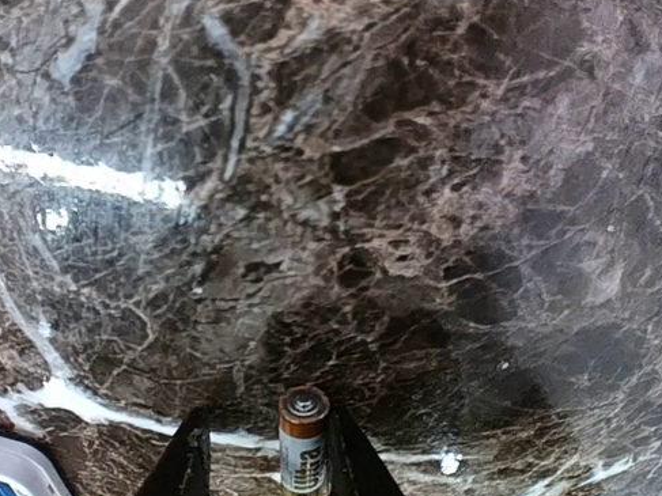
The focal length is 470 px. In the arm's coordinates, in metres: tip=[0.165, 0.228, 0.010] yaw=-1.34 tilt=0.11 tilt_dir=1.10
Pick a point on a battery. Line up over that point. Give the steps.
Battery: at (303, 406)
Going straight down, the gripper lands at: (268, 419)
Gap right in the image ≈ 0.008 m
Gap up in the image ≈ 0.007 m
Image right, in the arm's axes = (cos(yaw), sin(yaw)) = (cos(-1.34), sin(-1.34)) = (0.229, -0.973)
Image up, in the arm's axes = (-sin(yaw), cos(yaw)) = (0.973, 0.229)
Move = gap right · image right + gap up · image up = 0.008 · (0.229, -0.973) + 0.007 · (0.973, 0.229) = (0.009, -0.006) m
Target = tip + move = (0.165, 0.228) + (0.009, -0.006) = (0.174, 0.222) m
Distance to move = √(0.009² + (-0.006)²) = 0.011 m
Lined up to begin with (within 0.02 m)? 0.011 < 0.02, so yes
